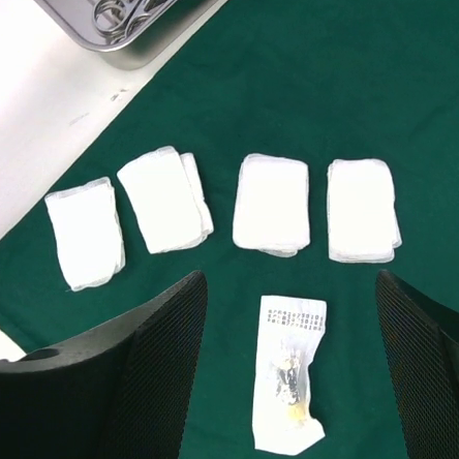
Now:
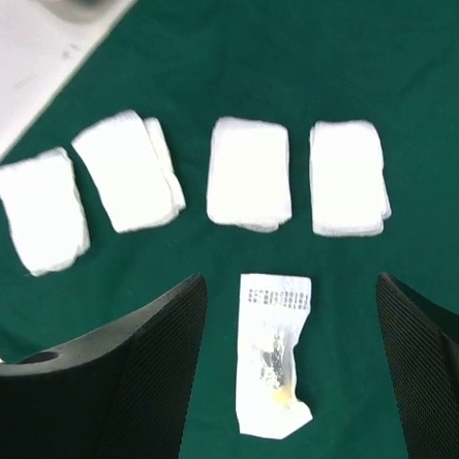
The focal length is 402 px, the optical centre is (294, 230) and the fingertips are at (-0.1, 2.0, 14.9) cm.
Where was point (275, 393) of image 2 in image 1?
[289, 409]
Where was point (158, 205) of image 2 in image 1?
[189, 229]
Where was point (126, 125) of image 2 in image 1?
[165, 159]
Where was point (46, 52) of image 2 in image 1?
[97, 94]
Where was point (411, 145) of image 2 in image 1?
[421, 182]
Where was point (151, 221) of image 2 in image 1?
[182, 244]
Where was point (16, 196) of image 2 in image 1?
[64, 220]
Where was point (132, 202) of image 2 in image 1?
[166, 225]
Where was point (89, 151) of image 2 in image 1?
[130, 180]
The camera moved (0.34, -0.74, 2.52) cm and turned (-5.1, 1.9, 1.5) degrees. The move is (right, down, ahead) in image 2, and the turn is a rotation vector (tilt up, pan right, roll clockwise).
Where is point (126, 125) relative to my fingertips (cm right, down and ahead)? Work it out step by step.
In image 1: (165, 159)
Lens distortion: small
With the camera's turn undone = (165, 159) rotated by (5.1, -1.9, -1.5) degrees = (145, 124)
Disparity in x = 145 − 126 = 19 px
Pixels from centre = 145 − 294 = -149 px
Depth = (focal length × move right − pixels from centre × move ahead) / disparity = (402 × 0.34 − (-149) × 2.52) / 19 = (136.68 − (-375.48)) / 19 = 512.16 / 19 = 27.0 cm
Right of the camera = (x − centre x) × depth / focal length = (126 − 294) × 27.0 / 402 = -11.3 cm
Down from the camera = (y − centre y) × depth / focal length = (125 − 230) × 27.0 / 402 = -7.1 cm
Offset = (right, down, depth) − fingertips = (-11.3, -7.1, 27.0) − (-0.1, 2.0, 14.9) = (-11.2, -9.1, 12.1) cm
Would the fingertips close on that exact spot? no
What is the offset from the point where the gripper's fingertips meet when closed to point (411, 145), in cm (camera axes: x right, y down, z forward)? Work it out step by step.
In image 1: (421, 182)
Lens distortion: small
With the camera's turn undone = (421, 182) rotated by (5.1, -1.9, -1.5) degrees = (406, 143)
Disparity in x = 406 − 411 = -5 px, too small to triangulate
Depth ≈ 28.4 cm
Right of the camera ≈ 8.4 cm
Down from the camera ≈ -6.1 cm
Offset = (right, down, depth) − fingertips = (8.4, -6.1, 28.4) − (-0.1, 2.0, 14.9) = (8.5, -8.1, 13.5) cm
Would the fingertips close on that exact spot? no
